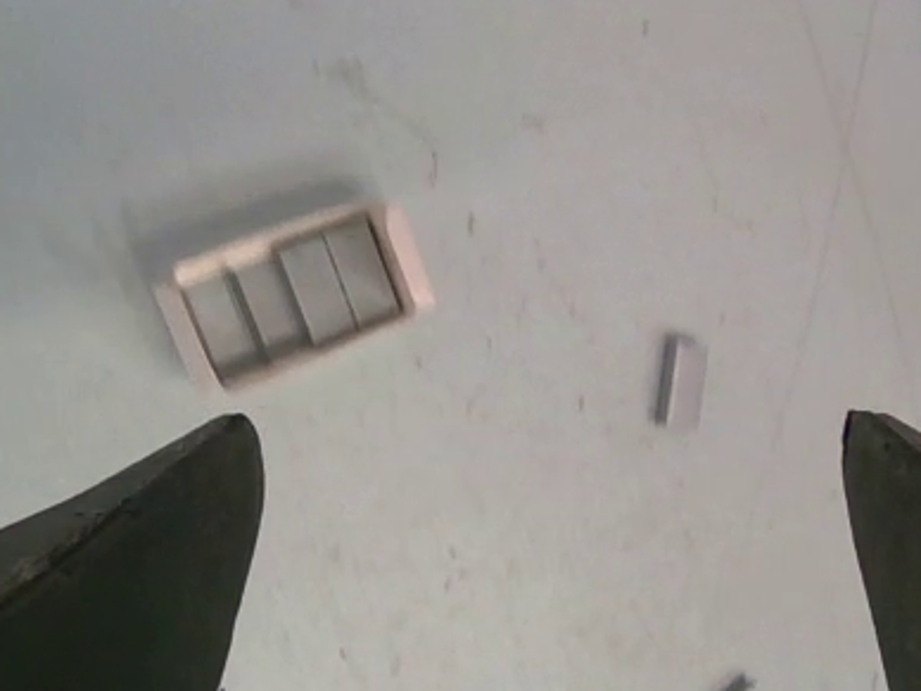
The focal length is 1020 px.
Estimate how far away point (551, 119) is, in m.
0.306
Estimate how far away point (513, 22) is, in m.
0.302
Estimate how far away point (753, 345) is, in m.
0.339
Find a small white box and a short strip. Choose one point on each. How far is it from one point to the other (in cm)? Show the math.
Small white box: pixel (290, 295), depth ≈ 26.4 cm
Short strip: pixel (682, 378), depth ≈ 32.3 cm
Gap in the image plane ≈ 11.1 cm
Depth gap = 32.3 - 26.4 = 5.9 cm
Total distance = sqrt(gap in the image plane^2 + depth gap^2) = sqrt(11.1^2 + 5.9^2) = 12.6 cm
